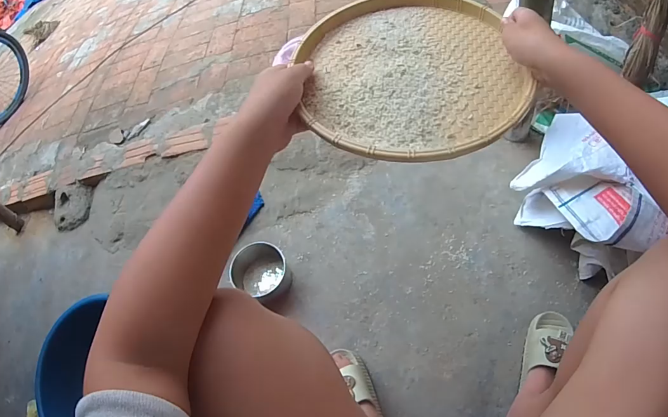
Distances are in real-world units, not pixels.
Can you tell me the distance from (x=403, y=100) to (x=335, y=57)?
0.113m

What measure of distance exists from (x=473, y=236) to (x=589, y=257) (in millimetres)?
263

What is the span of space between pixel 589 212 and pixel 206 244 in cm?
62.4

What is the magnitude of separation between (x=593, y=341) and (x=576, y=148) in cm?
48.9

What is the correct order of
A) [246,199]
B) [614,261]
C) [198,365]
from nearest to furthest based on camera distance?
[198,365]
[246,199]
[614,261]

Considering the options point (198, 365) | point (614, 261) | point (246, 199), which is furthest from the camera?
point (614, 261)

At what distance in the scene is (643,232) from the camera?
0.466 m

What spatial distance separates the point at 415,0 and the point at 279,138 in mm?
273

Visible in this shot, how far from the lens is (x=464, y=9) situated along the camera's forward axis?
1.421 ft

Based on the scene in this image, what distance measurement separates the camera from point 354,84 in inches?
15.85

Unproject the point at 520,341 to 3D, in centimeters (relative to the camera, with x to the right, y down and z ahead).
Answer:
(36.3, 26.4, 67.3)

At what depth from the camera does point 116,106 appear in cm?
132.3

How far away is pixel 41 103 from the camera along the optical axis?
1525mm

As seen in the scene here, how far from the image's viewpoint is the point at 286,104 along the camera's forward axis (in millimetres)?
364

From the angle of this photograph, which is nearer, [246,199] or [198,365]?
[198,365]

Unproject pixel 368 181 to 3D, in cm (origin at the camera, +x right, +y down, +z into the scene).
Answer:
(8.3, -6.6, 94.6)

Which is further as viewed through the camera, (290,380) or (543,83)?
(543,83)

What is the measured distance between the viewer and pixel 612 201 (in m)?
0.570

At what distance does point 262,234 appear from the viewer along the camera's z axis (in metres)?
0.917

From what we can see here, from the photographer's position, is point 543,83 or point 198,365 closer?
point 198,365

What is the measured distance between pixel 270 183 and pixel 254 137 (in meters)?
0.643

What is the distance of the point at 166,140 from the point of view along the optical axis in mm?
1045

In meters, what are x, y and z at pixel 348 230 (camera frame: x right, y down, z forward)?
(0.032, 0.051, 0.883)
